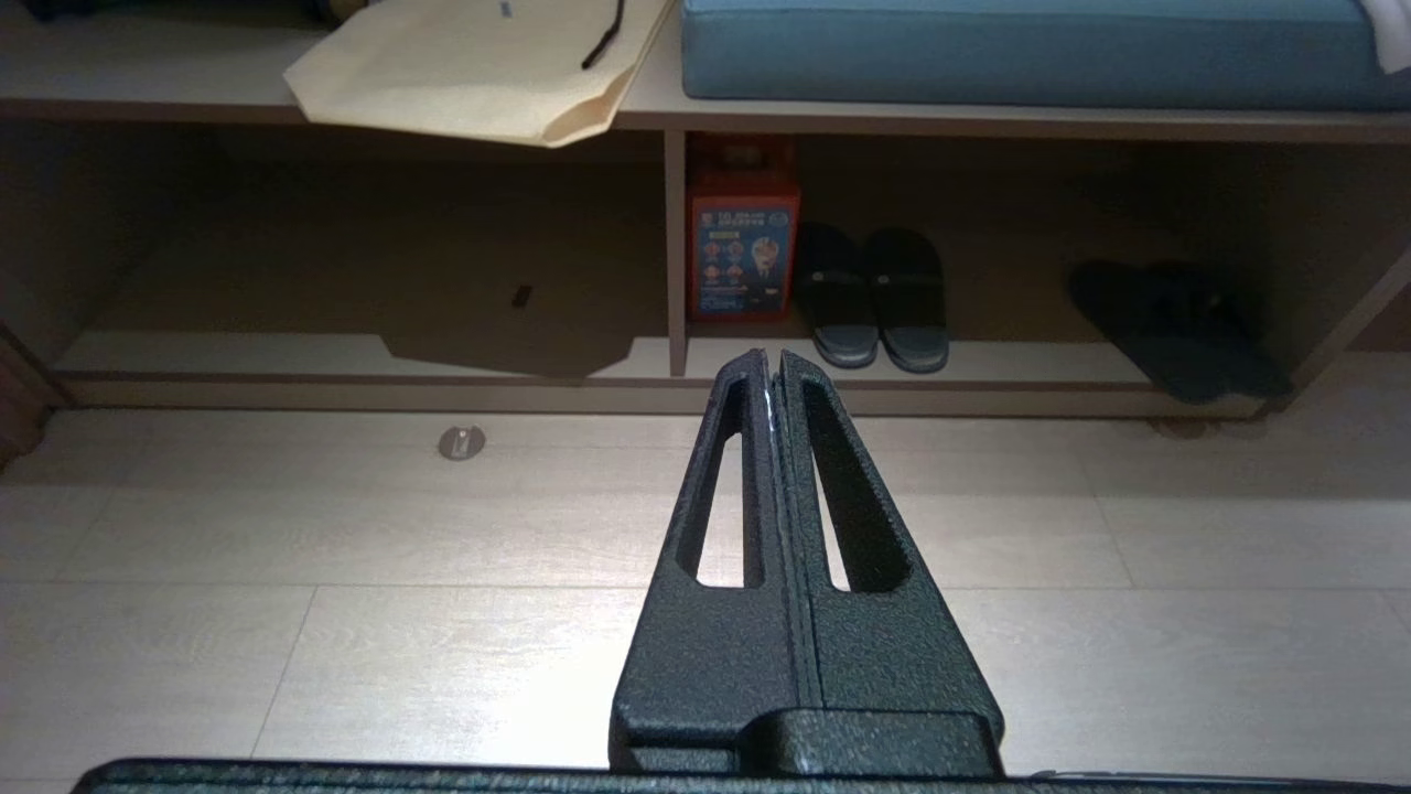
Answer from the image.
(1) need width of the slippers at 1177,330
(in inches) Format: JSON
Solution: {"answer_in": 10.3}
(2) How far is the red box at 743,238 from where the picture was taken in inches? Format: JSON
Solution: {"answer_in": 34.9}
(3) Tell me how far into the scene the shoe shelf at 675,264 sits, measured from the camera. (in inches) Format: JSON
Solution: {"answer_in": 30.8}
